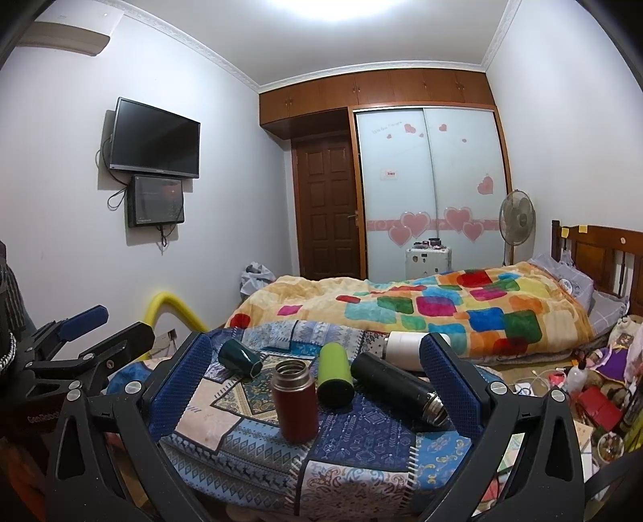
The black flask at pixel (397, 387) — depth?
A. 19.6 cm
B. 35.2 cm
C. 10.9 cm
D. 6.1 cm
B
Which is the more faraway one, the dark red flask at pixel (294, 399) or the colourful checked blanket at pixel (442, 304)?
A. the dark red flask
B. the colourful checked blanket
B
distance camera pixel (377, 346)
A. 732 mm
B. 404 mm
A
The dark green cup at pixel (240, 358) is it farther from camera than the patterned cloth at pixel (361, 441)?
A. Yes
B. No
A
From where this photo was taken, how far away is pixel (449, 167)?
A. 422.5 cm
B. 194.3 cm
B
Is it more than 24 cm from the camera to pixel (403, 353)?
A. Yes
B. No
A
